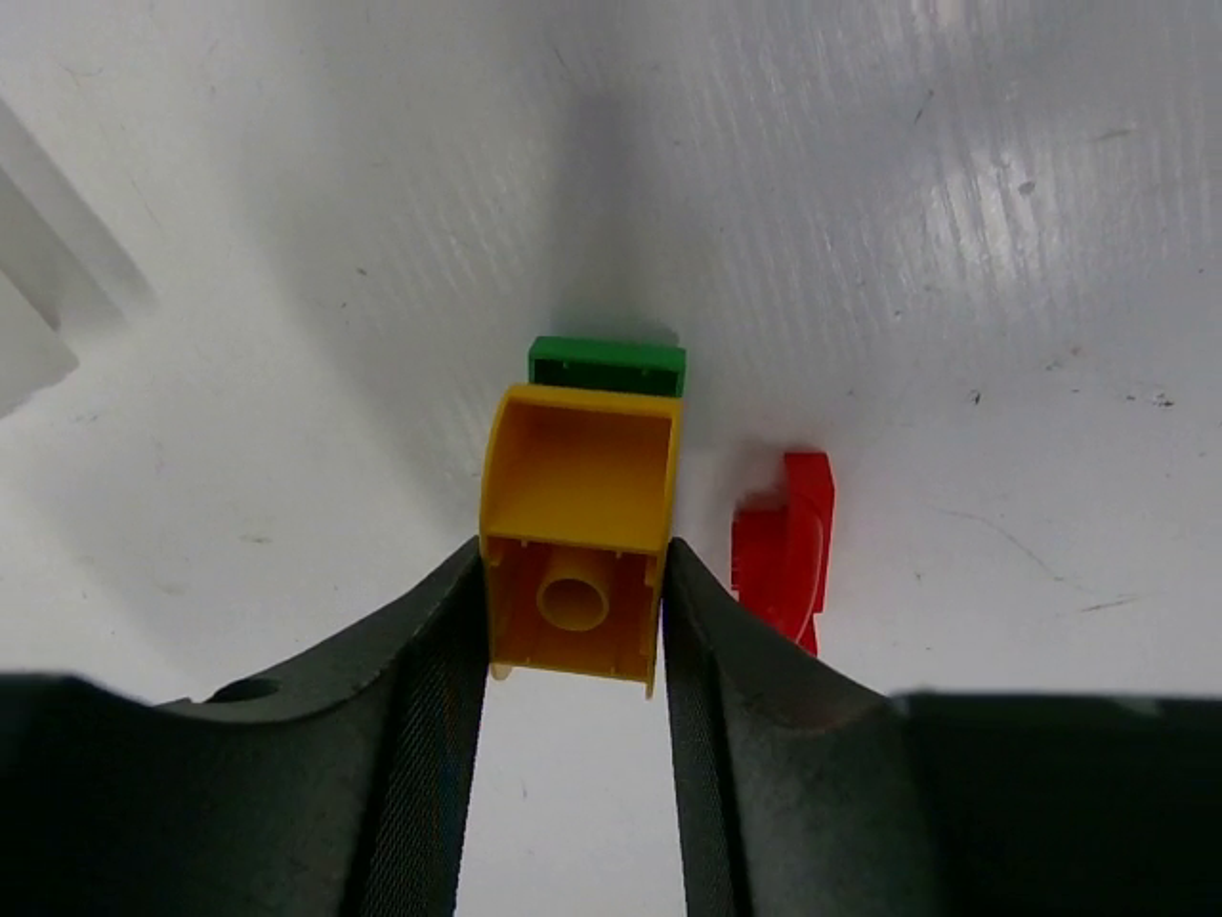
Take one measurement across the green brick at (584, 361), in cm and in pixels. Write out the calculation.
Physical span ≈ 3.2 cm
Endpoints: (527, 356), (683, 371)
Span in pixels = sqrt((683 - 527)^2 + (371 - 356)^2) = 157 px
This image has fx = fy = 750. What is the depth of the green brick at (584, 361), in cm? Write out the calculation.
Depth = focal length * physical span / span in pixels = 750 * 3.2 / 157 = 15.3 cm
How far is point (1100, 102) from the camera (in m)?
0.125
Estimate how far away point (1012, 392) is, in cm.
15.4
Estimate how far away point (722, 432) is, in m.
0.167
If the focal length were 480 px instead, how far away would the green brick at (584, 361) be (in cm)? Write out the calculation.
Depth = focal length * physical span / span in pixels = 480 * 3.2 / 157 = 9.8 cm
